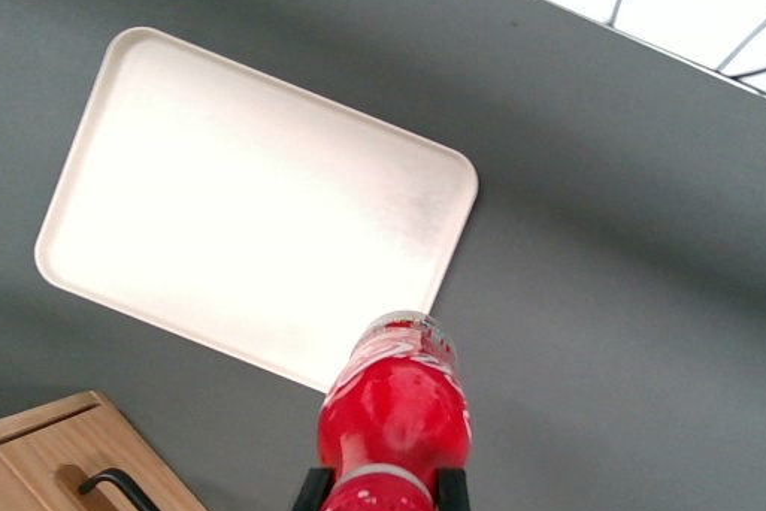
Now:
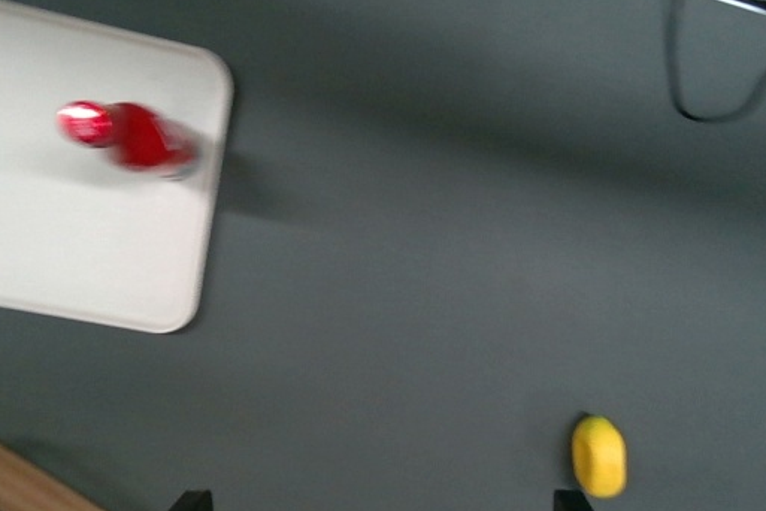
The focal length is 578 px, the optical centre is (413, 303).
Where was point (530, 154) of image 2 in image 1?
[744, 298]
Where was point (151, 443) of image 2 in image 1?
hidden
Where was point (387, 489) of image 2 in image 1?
out of view
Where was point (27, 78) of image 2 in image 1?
[297, 152]
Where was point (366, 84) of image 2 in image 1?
[600, 207]
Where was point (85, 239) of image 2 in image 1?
[310, 304]
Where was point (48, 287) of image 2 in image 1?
[265, 342]
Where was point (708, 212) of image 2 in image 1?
out of view
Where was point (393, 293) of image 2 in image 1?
[586, 409]
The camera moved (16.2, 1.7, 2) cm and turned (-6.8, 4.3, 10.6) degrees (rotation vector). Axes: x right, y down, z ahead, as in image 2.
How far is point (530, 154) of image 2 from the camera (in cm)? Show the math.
In image 1: (744, 298)
Lens distortion: small
Without the rotation = (744, 298) rotated by (6.8, -4.3, -10.6) degrees = (680, 175)
Parallax in x = 680 − 530 = 150 px
Pixels from centre = 680 − 413 = 267 px
Depth = (focal length × move right − pixels from centre × move ahead) / parallax = (578 × 16.2 − 267 × 2) / 150 = (9363.6 − 534) / 150 = 8829.6 / 150 = 58.9 cm
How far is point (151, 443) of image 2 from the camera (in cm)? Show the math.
In image 1: hidden, so can't triangulate
Depth by eye ≈ 57.8 cm
